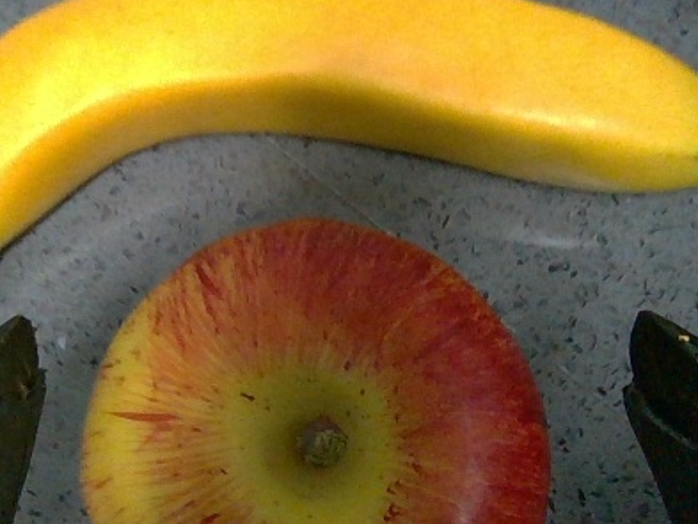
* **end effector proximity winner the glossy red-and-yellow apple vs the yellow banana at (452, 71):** the glossy red-and-yellow apple
